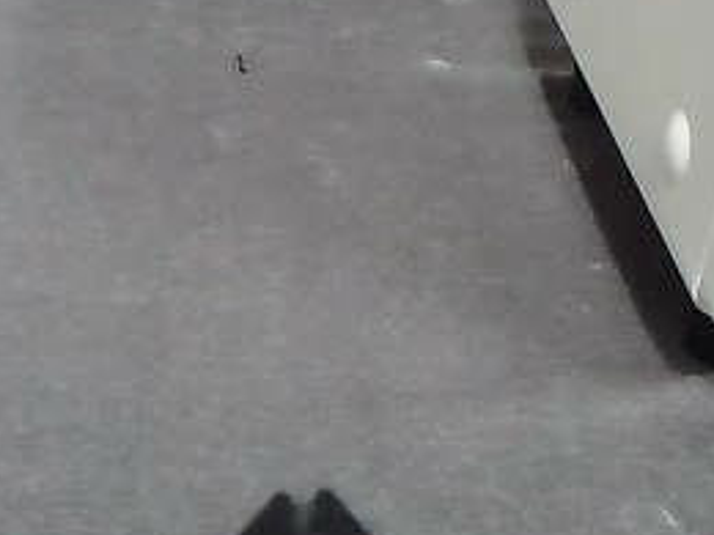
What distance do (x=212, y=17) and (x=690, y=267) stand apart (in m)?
0.250

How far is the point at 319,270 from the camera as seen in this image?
365 mm

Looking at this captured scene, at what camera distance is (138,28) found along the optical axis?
48.6 centimetres

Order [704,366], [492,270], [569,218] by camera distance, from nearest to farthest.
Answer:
[704,366] < [492,270] < [569,218]

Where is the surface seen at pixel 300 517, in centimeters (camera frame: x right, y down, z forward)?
(-0.5, 2.3, 11.3)

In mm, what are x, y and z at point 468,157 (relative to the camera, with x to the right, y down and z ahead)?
(38, -38, 429)

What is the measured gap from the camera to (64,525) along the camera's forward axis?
10.81 inches

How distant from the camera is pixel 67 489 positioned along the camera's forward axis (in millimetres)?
283

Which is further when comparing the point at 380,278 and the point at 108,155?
the point at 108,155

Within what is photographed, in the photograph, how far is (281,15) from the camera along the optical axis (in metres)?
0.510

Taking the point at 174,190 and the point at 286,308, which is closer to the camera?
the point at 286,308

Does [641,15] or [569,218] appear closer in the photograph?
[641,15]

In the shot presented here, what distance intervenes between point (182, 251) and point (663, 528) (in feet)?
0.509

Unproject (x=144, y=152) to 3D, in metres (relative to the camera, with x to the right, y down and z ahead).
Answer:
(-0.070, -0.038, 0.409)

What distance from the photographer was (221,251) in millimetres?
367

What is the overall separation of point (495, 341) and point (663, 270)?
0.231ft

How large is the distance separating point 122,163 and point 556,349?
6.00 inches

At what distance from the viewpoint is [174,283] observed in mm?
351

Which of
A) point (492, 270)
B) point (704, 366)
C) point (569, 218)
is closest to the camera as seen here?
point (704, 366)

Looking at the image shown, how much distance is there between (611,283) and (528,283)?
2.5cm

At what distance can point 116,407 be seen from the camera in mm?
307

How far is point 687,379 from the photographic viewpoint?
13.44 inches

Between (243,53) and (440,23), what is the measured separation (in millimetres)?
92
